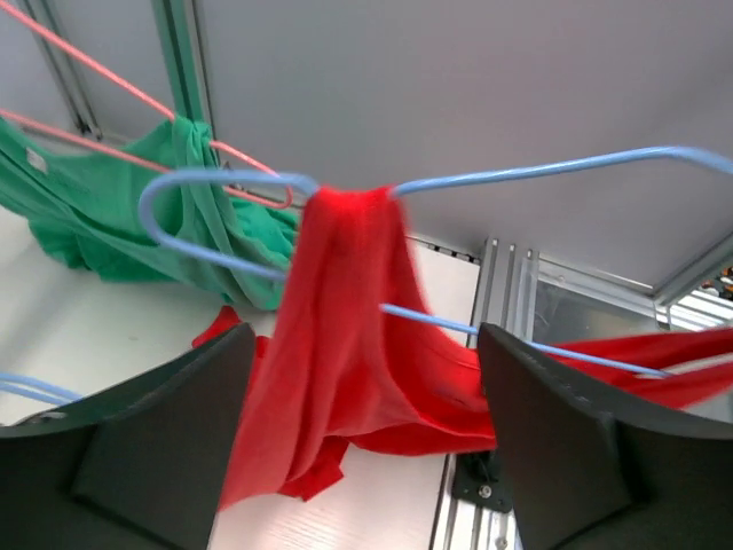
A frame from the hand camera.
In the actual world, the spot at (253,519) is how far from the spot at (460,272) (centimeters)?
Around 44.3 centimeters
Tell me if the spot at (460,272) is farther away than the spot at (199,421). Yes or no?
Yes
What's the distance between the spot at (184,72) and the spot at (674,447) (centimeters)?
Around 58.2 centimeters
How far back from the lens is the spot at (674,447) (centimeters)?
Around 5.5 centimeters
